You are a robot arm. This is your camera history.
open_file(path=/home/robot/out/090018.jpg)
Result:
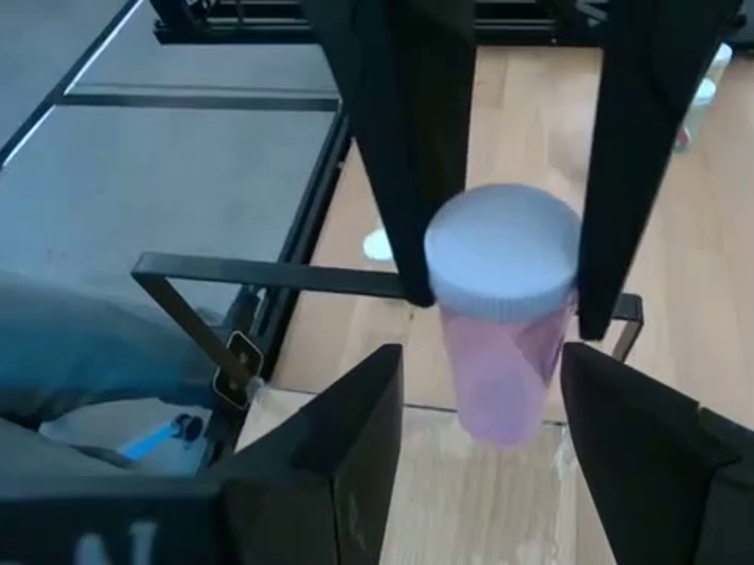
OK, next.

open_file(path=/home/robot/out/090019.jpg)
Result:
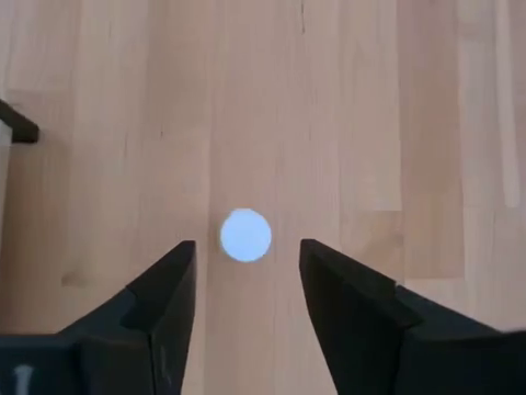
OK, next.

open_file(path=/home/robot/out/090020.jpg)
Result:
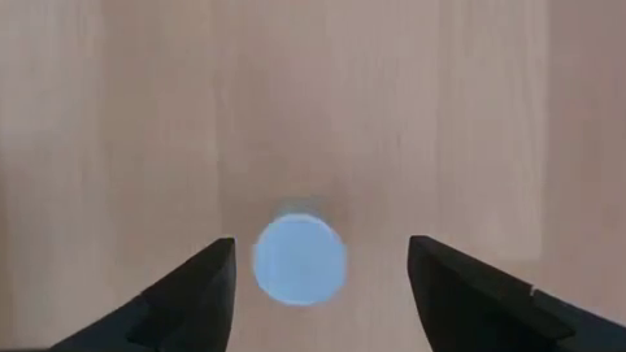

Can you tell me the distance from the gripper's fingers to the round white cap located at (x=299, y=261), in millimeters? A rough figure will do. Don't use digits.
fourteen millimetres

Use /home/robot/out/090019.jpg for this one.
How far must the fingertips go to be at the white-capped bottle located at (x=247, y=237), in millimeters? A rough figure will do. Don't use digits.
seventy-four millimetres

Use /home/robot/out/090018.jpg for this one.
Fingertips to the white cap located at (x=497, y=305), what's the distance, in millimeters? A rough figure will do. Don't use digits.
thirty-three millimetres

